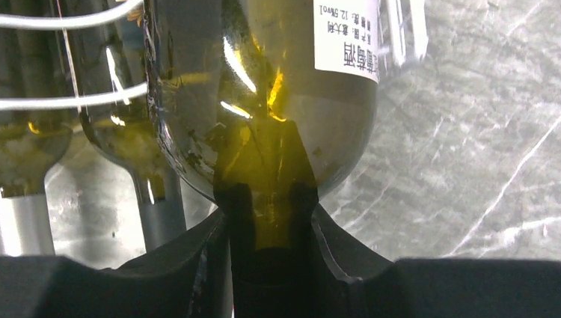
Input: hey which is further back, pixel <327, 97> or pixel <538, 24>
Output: Pixel <538, 24> is the more distant one.
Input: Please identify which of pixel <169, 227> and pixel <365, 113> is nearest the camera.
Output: The nearer one is pixel <365, 113>.
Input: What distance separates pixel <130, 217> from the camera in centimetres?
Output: Close to 25.9 cm.
